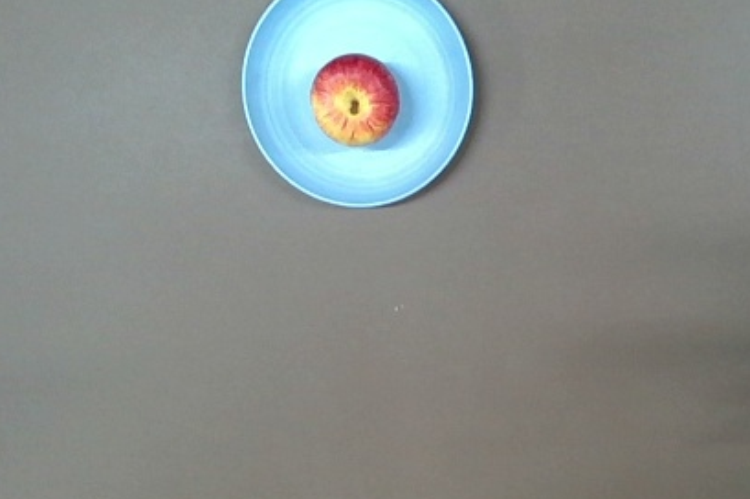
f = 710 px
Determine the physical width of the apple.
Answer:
7.0 cm
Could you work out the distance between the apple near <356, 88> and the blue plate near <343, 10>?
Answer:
9.0 cm
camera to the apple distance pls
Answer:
56.3 cm
